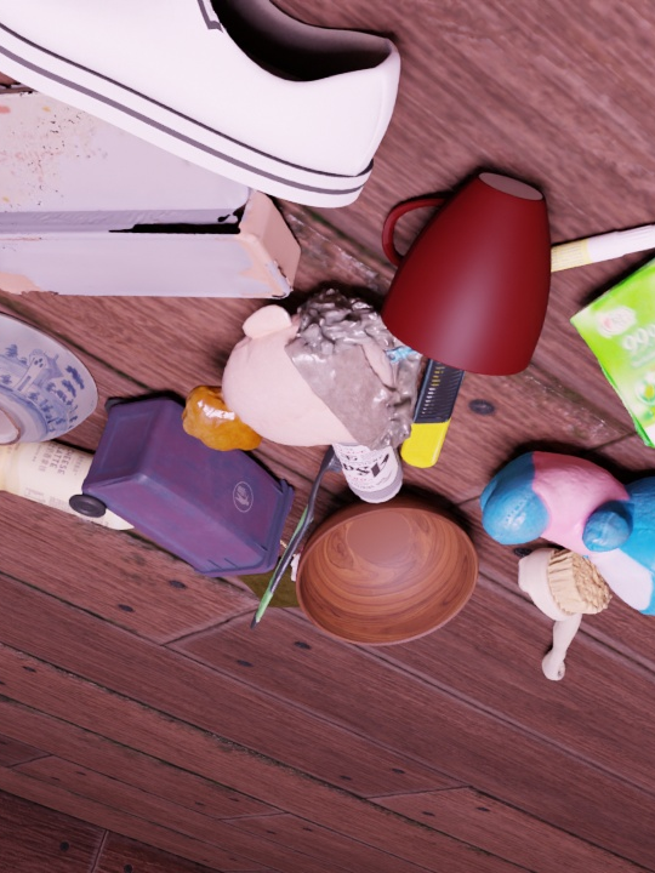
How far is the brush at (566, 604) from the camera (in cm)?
99.5
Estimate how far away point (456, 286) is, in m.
0.557
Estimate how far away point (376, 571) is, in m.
0.878
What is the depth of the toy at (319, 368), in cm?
72.1
